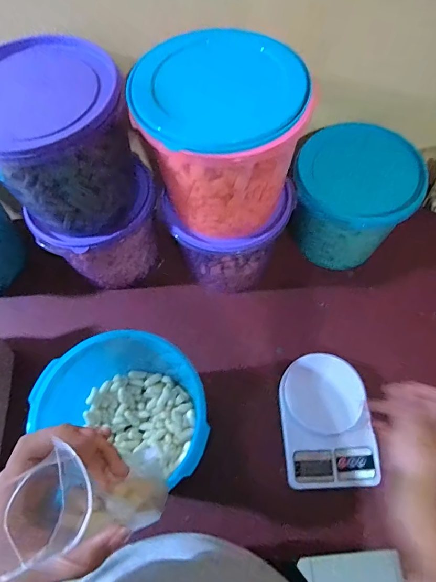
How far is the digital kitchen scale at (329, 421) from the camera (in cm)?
58.4
